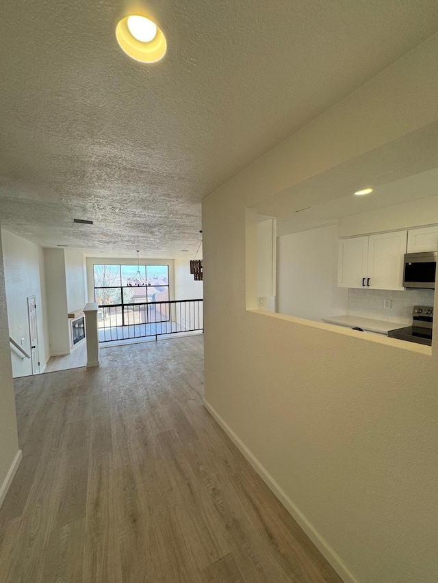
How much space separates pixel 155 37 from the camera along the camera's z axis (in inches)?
32.9

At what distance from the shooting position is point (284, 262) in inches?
188

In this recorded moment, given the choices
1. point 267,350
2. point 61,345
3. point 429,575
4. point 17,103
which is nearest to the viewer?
point 429,575

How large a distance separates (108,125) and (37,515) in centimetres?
256

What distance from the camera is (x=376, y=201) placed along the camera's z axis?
266 cm

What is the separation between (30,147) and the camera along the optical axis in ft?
5.01

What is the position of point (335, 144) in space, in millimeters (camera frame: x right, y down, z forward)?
(595, -754, 1169)

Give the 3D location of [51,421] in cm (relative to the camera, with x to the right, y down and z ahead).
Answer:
(-190, 148, 259)

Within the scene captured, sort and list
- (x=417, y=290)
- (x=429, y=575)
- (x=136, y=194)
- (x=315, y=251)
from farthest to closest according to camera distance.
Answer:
(x=315, y=251)
(x=417, y=290)
(x=136, y=194)
(x=429, y=575)

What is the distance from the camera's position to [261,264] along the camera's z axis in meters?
2.24

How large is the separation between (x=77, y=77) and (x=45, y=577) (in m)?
2.49

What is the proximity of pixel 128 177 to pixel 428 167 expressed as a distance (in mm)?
2080

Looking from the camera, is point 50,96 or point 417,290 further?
point 417,290

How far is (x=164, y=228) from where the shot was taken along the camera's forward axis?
4.14 metres

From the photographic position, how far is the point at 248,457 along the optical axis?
1991 mm

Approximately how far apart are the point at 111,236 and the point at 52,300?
10.9 ft

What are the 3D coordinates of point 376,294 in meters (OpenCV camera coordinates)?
(2.33, 0.04, 3.38)

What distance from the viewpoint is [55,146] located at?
1520mm

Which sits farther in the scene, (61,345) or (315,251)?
(61,345)

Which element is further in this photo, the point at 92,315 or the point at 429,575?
the point at 92,315

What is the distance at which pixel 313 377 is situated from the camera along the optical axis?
137 centimetres

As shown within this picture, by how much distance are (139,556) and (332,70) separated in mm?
2657

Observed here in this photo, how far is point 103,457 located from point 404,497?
87.3 inches
